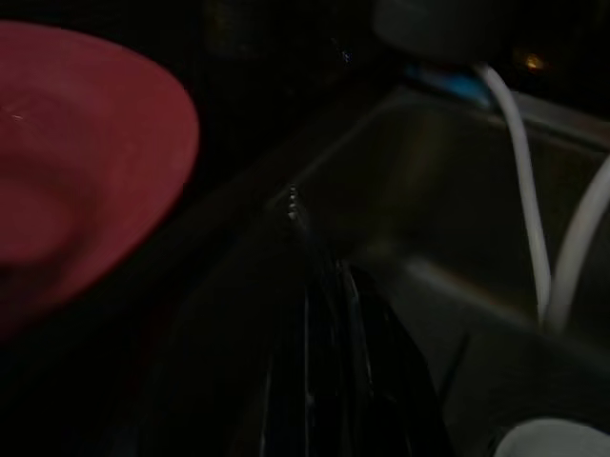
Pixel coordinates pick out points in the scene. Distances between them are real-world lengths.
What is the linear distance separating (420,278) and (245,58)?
10.37 inches

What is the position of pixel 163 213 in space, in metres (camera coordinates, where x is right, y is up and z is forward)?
(-0.049, 0.003, 0.137)

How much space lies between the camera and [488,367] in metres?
0.338

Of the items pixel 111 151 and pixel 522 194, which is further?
pixel 522 194

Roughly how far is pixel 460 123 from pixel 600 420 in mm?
270

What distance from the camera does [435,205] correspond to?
1.187ft

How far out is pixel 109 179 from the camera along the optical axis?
164mm

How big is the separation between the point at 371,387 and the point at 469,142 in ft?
0.980

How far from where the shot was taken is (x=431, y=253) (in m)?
0.389

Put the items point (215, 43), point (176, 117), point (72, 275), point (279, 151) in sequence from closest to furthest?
point (72, 275)
point (176, 117)
point (279, 151)
point (215, 43)

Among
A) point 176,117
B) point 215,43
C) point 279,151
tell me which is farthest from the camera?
point 215,43

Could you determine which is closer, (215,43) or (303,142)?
(303,142)

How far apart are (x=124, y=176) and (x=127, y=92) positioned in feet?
0.175

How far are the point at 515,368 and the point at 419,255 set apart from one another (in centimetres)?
13.0

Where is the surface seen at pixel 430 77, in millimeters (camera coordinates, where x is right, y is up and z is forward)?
(110, 124, 329)

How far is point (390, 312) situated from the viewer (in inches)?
3.39

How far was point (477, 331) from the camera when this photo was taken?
360 mm

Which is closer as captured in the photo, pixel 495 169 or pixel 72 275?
pixel 72 275

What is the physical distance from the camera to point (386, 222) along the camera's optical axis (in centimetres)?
37.5

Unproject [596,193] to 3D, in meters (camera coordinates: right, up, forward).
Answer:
(0.137, 0.013, 0.177)

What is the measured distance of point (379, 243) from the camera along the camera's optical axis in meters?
0.387

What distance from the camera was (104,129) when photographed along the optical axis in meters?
0.183
